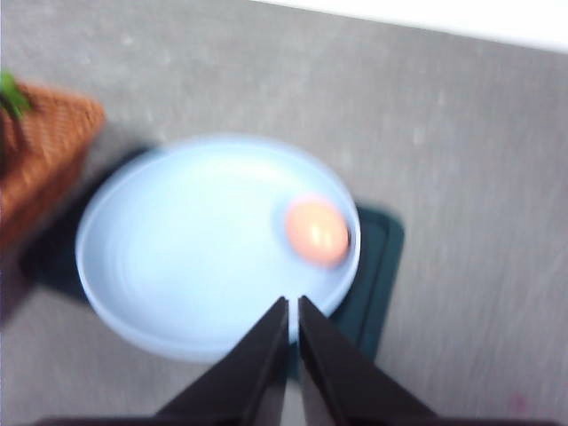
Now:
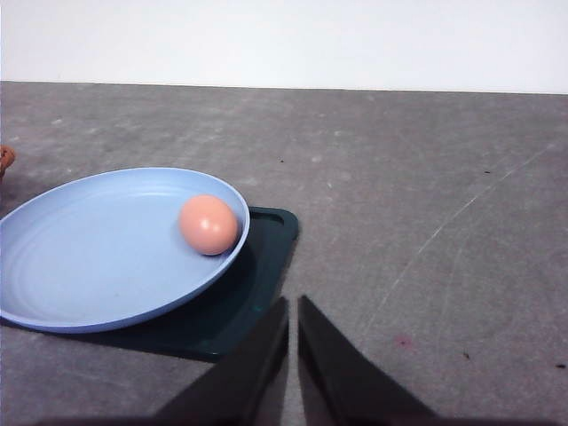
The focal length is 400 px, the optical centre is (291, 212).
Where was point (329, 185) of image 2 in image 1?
[435, 178]
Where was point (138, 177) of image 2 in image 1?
[233, 150]
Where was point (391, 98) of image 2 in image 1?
[503, 54]
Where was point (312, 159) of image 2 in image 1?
[414, 138]
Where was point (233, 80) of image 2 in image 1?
[319, 4]
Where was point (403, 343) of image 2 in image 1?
[520, 404]
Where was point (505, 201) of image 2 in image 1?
out of view
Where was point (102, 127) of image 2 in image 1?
[178, 57]
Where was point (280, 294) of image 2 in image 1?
[389, 322]
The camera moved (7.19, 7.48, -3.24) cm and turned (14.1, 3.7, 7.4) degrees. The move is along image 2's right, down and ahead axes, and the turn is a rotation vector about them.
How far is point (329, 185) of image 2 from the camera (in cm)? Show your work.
Match in image 1: (435, 178)
Lens distortion: small
Corrected for the turn = (435, 178) rotated by (-14.1, -3.7, -7.4) degrees = (408, 260)
Disparity in x = 408 − 329 = 79 px
Pixels from centre = 408 − 291 = 117 px
Depth = (focal length × move right − pixels from centre × move ahead) / disparity = (400 × 7.19 − 117 × (-3.24)) / 79 = (2876 − (-379.08)) / 79 = 3255.08 / 79 = 41.2 cm
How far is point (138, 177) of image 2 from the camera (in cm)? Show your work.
Match in image 1: (233, 150)
Lens distortion: small
Corrected for the turn = (233, 150) rotated by (-14.1, -3.7, -7.4) degrees = (205, 258)
Disparity in y = 258 − 177 = 81 px
Pixels from centre = 258 − 212 = 46 px
Depth = (focal length × move down − pixels from centre × move ahead) / disparity = (400 × 7.48 − 46 × (-3.24)) / 81 = (2992 − (-149.04)) / 81 = 3141.04 / 81 = 38.8 cm
